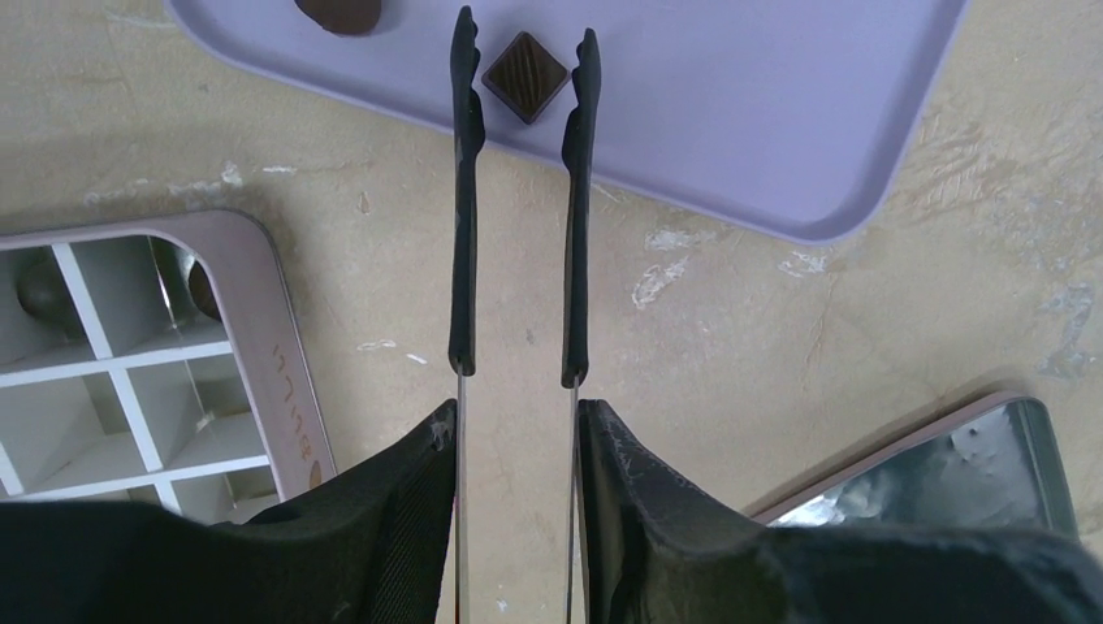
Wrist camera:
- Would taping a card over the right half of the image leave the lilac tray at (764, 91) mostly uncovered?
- No.
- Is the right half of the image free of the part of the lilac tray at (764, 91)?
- No.
